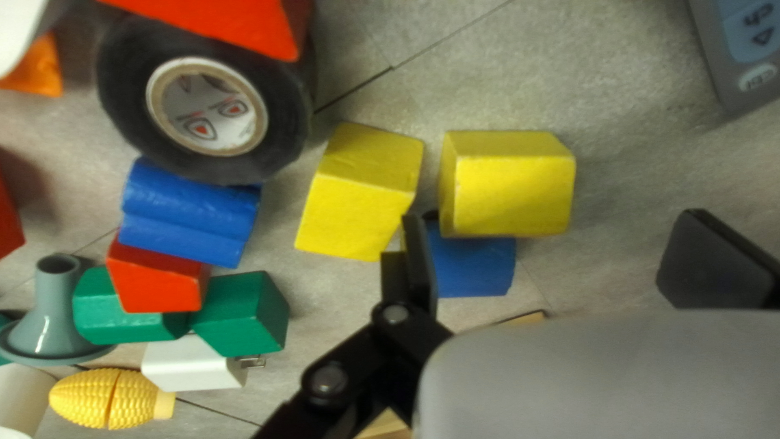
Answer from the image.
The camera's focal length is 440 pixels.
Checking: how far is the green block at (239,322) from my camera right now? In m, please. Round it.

0.21 meters.

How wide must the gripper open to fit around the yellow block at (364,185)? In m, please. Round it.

0.03 meters, roughly.

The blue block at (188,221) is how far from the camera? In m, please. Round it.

Looks like 0.14 meters.

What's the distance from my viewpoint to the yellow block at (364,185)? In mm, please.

The depth is 139 millimeters.

